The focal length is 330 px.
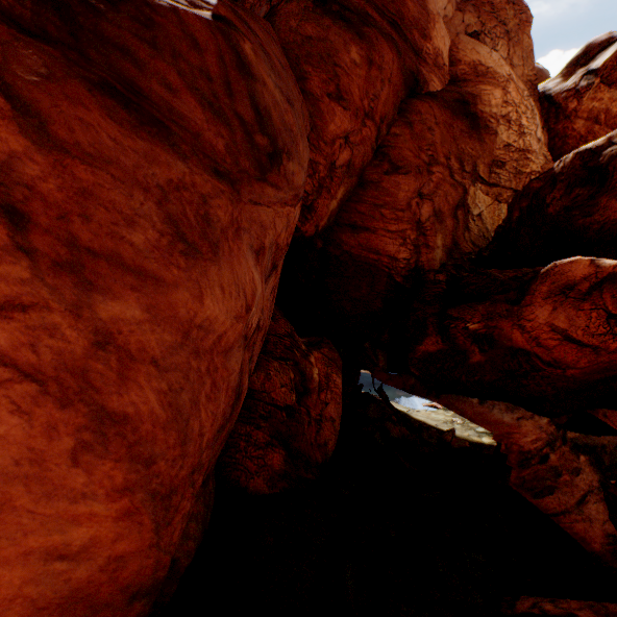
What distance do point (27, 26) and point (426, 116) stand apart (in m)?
16.0

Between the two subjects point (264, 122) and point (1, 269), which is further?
point (264, 122)

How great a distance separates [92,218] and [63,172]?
93 centimetres

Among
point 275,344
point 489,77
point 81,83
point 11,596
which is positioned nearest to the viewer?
point 11,596

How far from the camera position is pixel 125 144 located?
273 inches

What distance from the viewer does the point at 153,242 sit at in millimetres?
6714

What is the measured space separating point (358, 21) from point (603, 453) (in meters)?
24.8

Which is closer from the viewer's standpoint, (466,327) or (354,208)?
(466,327)

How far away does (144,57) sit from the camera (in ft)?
25.8

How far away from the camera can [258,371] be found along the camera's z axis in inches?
561

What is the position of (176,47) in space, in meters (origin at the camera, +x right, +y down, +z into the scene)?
(-3.27, -6.43, 8.22)

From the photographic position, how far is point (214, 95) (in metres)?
8.88

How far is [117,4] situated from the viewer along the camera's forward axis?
7.97m

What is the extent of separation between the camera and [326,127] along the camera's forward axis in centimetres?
1512

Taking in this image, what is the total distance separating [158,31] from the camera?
26.2ft

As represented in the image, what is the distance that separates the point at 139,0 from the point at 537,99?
2991cm

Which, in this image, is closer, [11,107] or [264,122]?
[11,107]

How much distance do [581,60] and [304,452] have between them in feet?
109

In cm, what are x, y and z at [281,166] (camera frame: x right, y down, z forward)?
(-88, -456, 1077)

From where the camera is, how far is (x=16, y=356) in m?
5.52

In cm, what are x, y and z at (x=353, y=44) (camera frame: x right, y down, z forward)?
(194, -1151, 1481)

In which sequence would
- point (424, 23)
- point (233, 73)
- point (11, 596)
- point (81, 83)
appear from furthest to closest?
point (424, 23) → point (233, 73) → point (81, 83) → point (11, 596)

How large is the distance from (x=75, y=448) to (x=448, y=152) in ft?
63.2
